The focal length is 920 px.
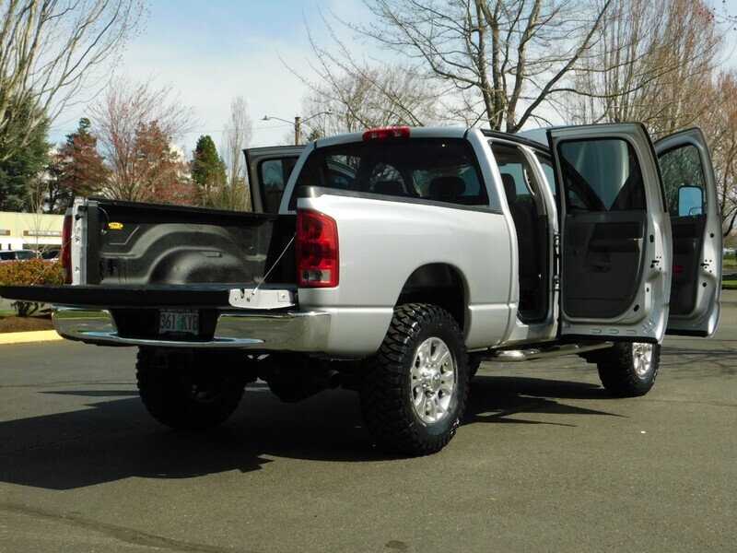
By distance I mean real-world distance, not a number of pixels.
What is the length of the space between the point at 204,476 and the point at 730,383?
5555mm

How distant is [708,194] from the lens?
7.51m

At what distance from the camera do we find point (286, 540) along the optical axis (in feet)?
13.3

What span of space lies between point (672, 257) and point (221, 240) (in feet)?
11.4

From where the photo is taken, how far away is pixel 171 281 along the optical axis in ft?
19.6

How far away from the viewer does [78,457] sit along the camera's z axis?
573 cm

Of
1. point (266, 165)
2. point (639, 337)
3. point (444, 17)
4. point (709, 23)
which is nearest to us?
point (639, 337)

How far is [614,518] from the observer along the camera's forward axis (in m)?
4.33

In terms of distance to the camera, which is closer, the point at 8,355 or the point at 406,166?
the point at 406,166

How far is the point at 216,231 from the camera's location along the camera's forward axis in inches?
242

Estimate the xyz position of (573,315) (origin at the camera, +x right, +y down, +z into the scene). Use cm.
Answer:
(156, 30, 696)

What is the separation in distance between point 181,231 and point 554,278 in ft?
9.15

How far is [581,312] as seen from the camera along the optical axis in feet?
22.8

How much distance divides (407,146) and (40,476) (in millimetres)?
3461

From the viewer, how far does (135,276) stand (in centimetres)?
584

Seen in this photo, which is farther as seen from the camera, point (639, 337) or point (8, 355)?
point (8, 355)

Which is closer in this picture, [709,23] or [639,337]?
[639,337]

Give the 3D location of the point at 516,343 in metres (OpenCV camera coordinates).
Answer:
(1.08, 0.49, 6.69)

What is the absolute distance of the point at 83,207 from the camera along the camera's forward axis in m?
5.48

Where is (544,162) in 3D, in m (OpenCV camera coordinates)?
(1.45, -0.93, 7.52)

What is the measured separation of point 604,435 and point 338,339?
2333mm

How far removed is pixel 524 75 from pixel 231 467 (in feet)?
49.9

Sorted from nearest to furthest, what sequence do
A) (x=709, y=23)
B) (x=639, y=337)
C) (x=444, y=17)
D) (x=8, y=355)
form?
(x=639, y=337) → (x=8, y=355) → (x=444, y=17) → (x=709, y=23)
